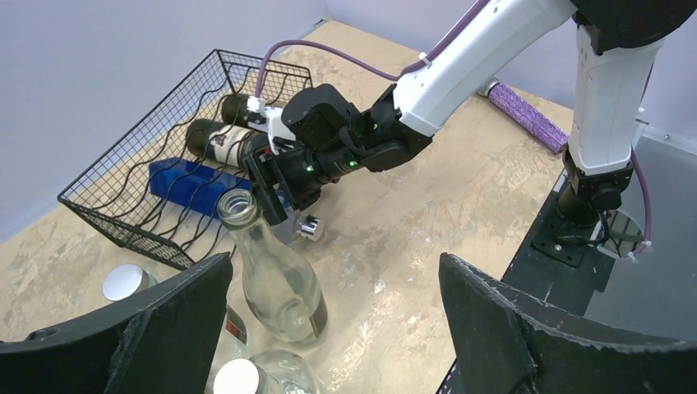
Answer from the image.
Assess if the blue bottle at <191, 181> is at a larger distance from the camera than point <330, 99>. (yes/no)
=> Yes.
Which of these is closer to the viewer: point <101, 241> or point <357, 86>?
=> Point <101, 241>.
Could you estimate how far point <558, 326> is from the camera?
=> About 7 cm.
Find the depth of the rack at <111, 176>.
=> About 68 cm.
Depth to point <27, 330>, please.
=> About 51 cm.
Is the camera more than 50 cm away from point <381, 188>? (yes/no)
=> Yes.
